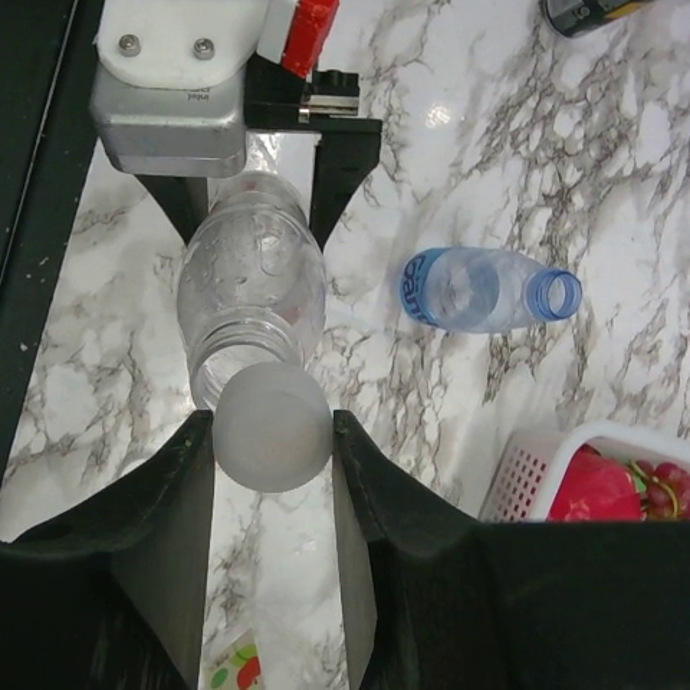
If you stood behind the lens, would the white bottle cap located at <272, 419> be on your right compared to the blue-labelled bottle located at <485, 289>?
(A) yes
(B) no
(B)
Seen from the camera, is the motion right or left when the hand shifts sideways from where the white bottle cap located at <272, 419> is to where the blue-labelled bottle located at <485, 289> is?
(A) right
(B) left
(A)
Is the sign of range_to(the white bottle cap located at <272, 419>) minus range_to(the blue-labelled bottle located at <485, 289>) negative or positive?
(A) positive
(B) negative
(B)
